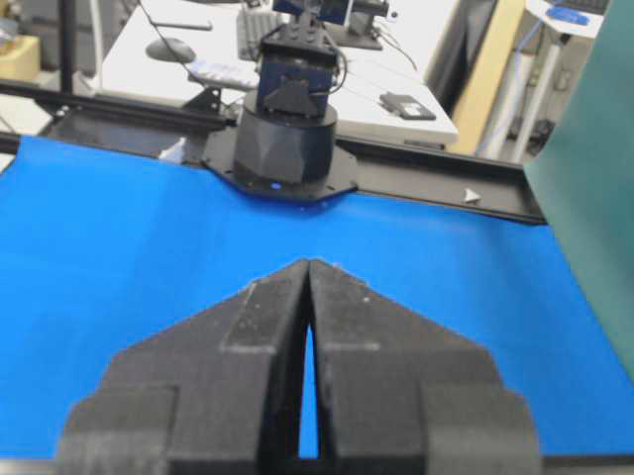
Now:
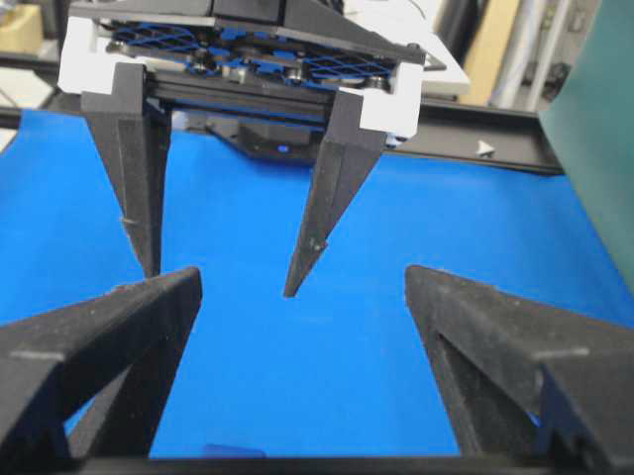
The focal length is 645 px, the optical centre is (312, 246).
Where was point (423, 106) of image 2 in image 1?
[411, 153]
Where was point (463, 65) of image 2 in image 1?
[451, 117]
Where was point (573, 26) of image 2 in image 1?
[558, 85]
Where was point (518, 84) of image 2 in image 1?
[504, 138]
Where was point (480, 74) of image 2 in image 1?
[467, 127]
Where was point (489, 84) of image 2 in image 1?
[476, 136]
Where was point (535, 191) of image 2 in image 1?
[518, 239]
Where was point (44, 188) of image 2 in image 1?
[39, 212]
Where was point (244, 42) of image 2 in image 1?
moved
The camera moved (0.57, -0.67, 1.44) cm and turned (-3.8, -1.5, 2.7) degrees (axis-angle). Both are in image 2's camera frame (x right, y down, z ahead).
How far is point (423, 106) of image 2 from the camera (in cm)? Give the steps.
In image 1: (411, 153)
Lens distortion: small
Corrected for the turn = (411, 153) rotated by (3.8, 1.5, -2.7) degrees = (424, 103)
Disparity in y = 103 - 106 = -3 px, too small to triangulate
Estimated depth ≈ 91.7 cm
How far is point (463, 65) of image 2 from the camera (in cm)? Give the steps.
In image 1: (451, 117)
Lens distortion: small
Corrected for the turn = (451, 117) rotated by (3.8, 1.5, -2.7) degrees = (464, 64)
Disparity in x = 464 - 463 = 1 px, too small to triangulate
Estimated depth ≈ 261.1 cm
